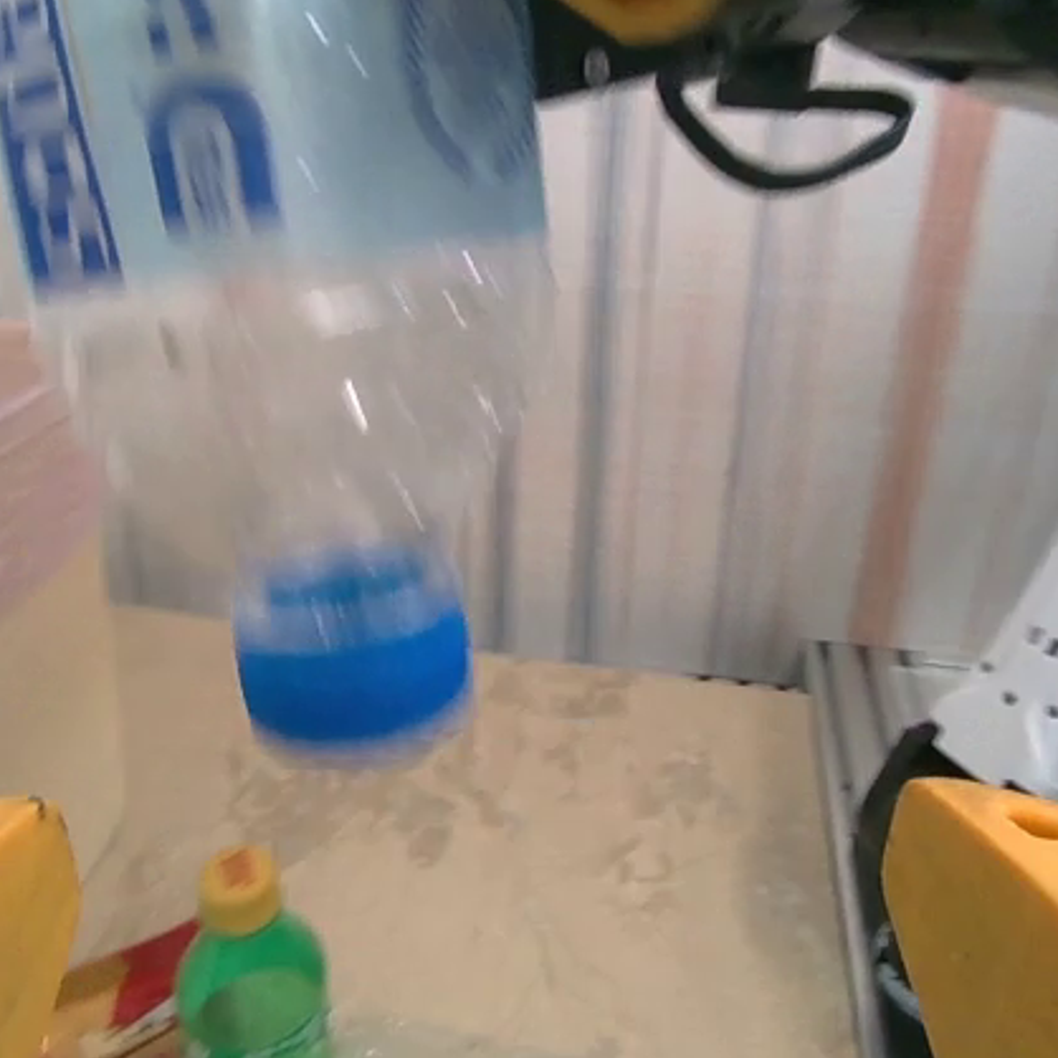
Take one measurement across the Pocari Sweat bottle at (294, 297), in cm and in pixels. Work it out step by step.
Actual size ≈ 6.4 cm
Endpoints: (42, 320), (549, 274)
Size in pixels = sqrt((549 - 42)^2 + (320 - 274)^2) = 509 px
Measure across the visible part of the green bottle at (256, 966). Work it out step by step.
Actual size ≈ 5.7 cm
Endpoints: (181, 971), (325, 962)
Size in pixels = sqrt((325 - 181)^2 + (971 - 962)^2) = 144 px
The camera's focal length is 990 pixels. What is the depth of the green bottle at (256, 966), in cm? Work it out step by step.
Depth = focal length * actual size / size in pixels = 990 * 5.7 / 144 = 39.2 cm
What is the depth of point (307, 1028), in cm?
39.3
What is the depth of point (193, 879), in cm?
57.5
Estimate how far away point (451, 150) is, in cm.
11.9
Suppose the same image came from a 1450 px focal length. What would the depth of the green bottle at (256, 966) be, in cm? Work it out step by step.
Depth = focal length * actual size / size in pixels = 1450 * 5.7 / 144 = 57.4 cm
